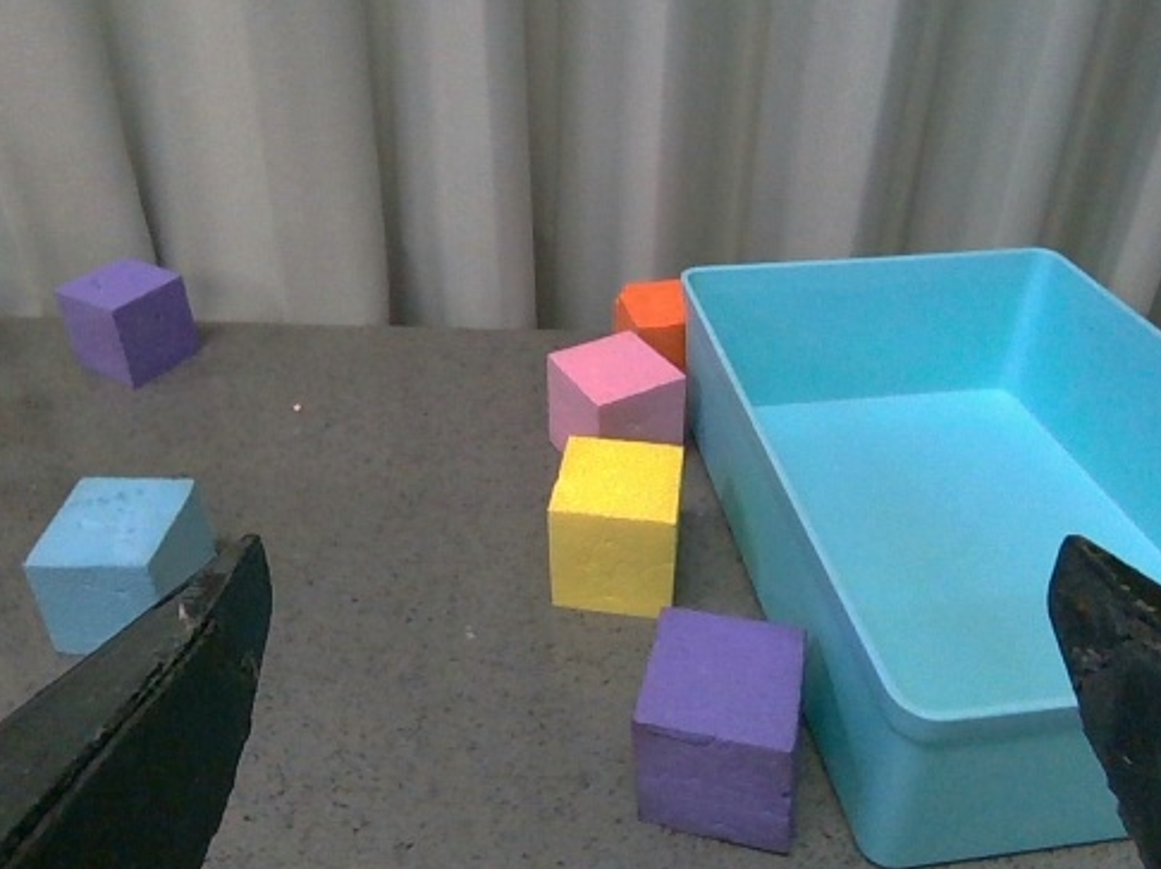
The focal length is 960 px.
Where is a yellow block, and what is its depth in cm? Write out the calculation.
Position in the image: (612, 516)
Endpoints: (606, 608), (620, 439)
Span in pixels = √((620 − 606)² + (608 − 439)²) = 170 px
Actual span ≈ 8.2 cm
Depth = focal length × actual span ÷ span in pixels = 960 × 8.2 ÷ 170 = 46.3 cm
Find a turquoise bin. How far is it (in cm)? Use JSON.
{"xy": [913, 421], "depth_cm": 60.5}
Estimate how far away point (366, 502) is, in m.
0.540
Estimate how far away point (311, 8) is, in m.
0.603
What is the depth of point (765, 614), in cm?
46.3
